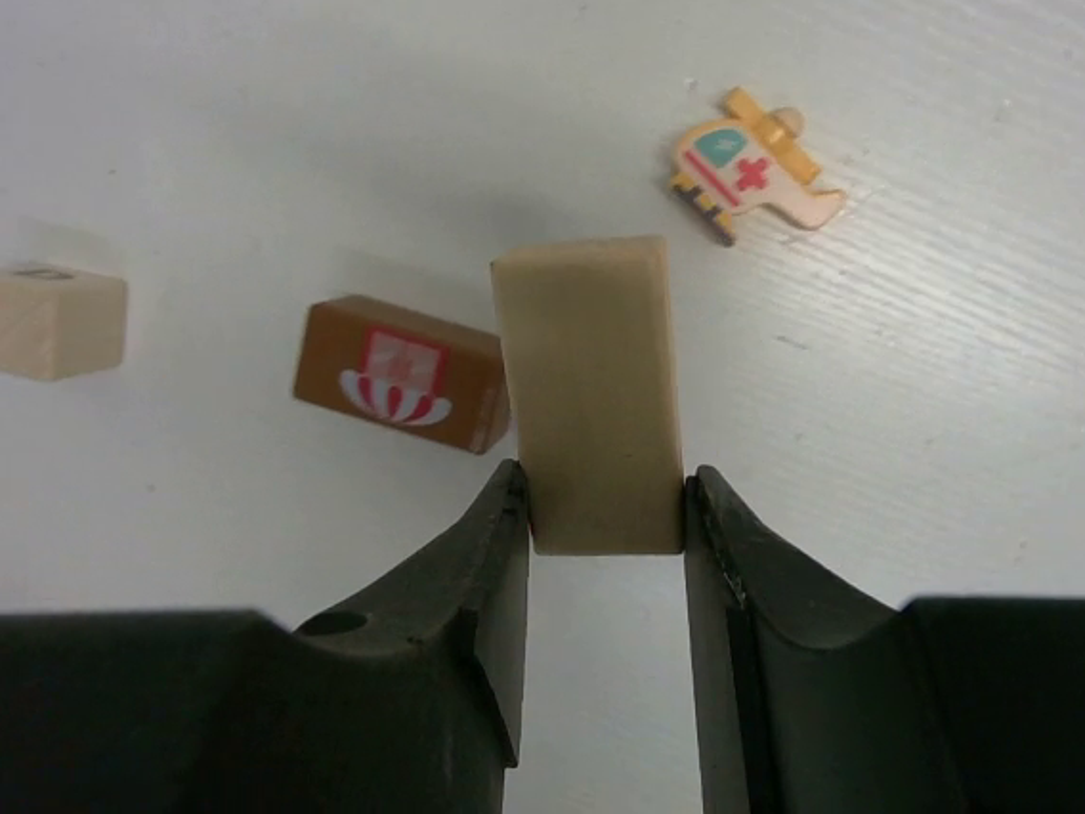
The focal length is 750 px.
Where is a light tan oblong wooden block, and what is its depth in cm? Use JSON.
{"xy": [585, 331], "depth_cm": 13.2}
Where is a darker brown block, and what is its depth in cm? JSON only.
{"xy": [404, 369], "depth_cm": 21.2}
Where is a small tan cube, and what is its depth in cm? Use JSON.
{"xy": [60, 316], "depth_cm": 22.4}
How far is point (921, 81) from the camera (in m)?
0.213
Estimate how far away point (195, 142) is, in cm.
23.8
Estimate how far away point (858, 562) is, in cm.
23.7
